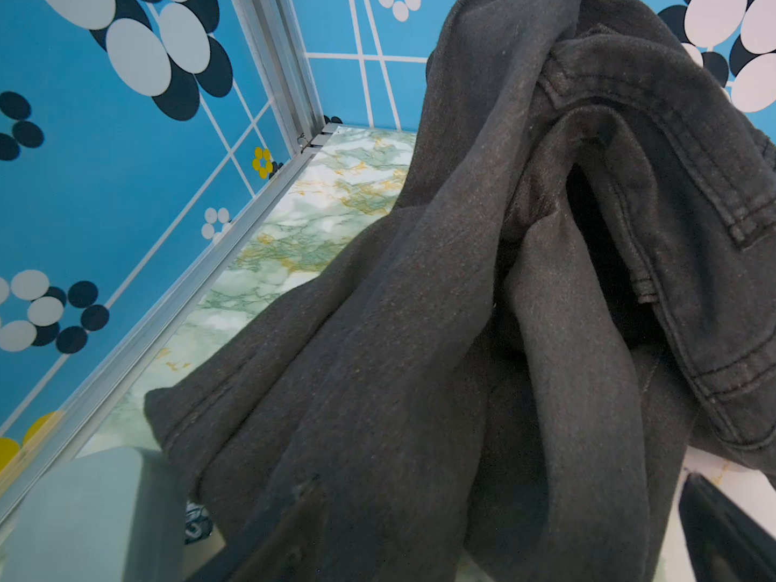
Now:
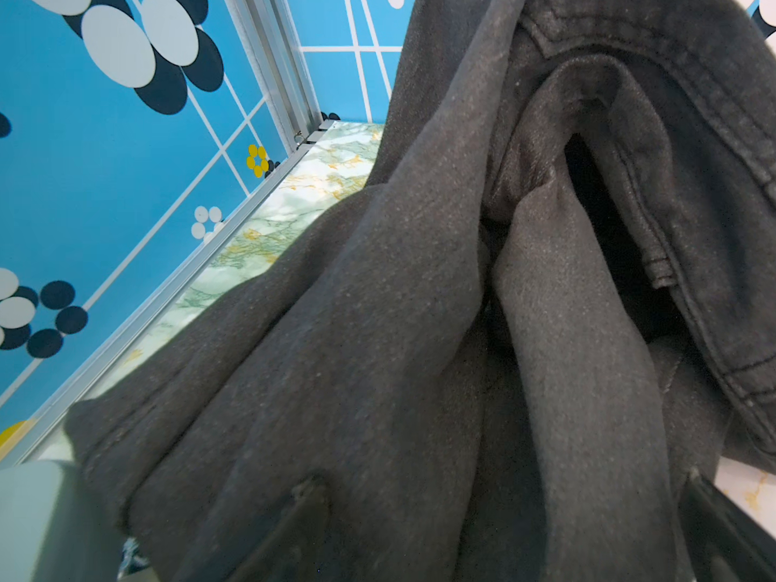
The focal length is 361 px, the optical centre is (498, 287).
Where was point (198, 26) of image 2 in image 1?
[210, 34]
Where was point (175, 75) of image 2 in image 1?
[188, 82]
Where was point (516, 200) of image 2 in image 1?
[526, 226]
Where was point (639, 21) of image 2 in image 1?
[634, 82]
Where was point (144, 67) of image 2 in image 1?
[162, 76]
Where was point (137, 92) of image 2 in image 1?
[154, 100]
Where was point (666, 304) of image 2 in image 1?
[648, 317]
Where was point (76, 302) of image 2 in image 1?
[99, 301]
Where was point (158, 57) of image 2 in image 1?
[173, 65]
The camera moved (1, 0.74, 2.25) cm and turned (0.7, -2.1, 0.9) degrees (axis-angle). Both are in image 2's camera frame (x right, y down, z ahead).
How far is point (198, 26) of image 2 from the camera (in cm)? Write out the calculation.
In image 1: (210, 34)
Lens distortion: small, but non-square pixels can throw off triangulation
Depth ≈ 30.7 cm
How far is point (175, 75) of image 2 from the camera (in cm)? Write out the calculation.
In image 1: (188, 82)
Lens distortion: small, but non-square pixels can throw off triangulation
Depth ≈ 29.2 cm
